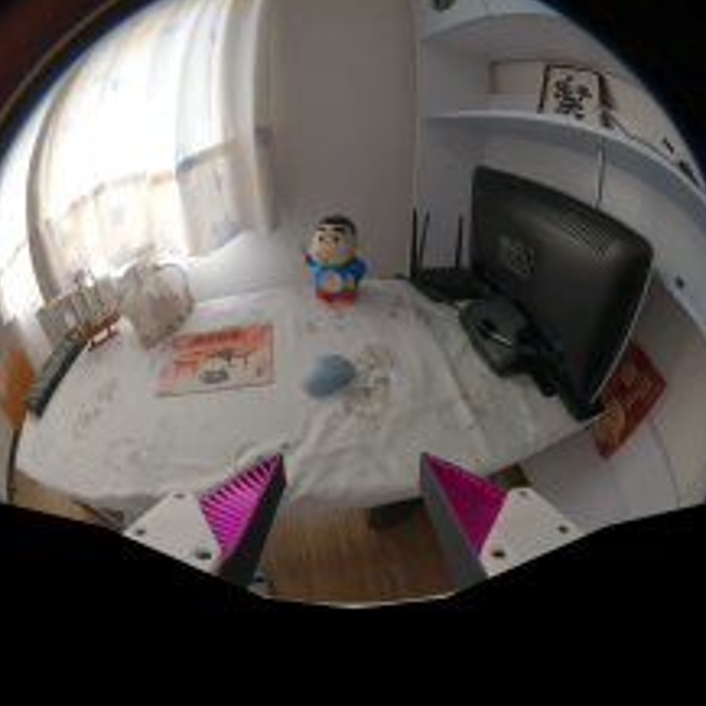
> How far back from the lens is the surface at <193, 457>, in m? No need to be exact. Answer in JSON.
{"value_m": 0.38}
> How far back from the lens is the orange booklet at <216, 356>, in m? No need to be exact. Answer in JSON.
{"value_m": 0.56}
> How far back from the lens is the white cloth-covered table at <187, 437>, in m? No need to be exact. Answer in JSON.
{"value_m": 0.41}
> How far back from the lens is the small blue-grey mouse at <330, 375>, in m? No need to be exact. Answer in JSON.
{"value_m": 0.49}
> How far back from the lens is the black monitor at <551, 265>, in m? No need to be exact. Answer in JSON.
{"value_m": 0.38}
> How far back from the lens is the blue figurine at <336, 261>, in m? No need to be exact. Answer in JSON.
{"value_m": 0.62}
